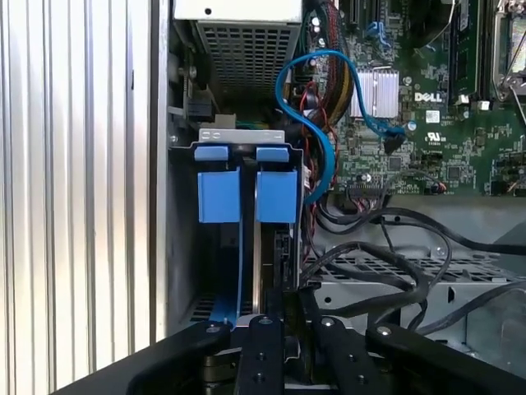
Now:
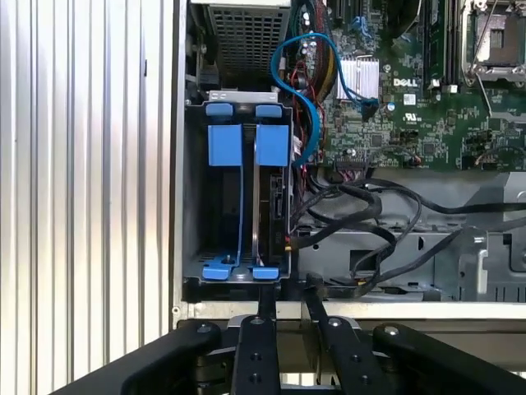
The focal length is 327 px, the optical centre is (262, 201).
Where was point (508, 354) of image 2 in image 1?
out of view
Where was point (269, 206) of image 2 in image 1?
[274, 270]
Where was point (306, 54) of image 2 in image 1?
[315, 66]
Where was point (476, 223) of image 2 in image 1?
[514, 266]
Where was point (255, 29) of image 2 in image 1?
[256, 47]
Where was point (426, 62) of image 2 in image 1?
[452, 74]
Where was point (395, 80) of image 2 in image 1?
[417, 94]
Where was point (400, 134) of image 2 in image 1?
[422, 157]
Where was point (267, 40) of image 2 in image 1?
[271, 59]
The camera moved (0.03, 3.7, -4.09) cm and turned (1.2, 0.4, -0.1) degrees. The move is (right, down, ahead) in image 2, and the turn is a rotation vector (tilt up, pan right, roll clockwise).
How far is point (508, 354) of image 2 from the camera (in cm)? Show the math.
In image 1: out of view, so can't triangulate
Depth by eye ≈ 20.3 cm
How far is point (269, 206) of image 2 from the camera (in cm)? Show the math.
In image 1: (274, 270)
Lens distortion: small
Without the rotation = (274, 270) rotated by (-1.2, -0.4, 0.1) degrees = (272, 277)
Parallax in y = 277 − 206 = 71 px
Pixels from centre = 277 − 201 = 76 px
Depth = (focal length × move down − pixels from centre × move ahead) ÷ parallax = (327 × 3.7 − 76 × (-4.09)) ÷ 71 = (1209.9 − (-310.84)) ÷ 71 = 1520.74 ÷ 71 = 21.4 cm
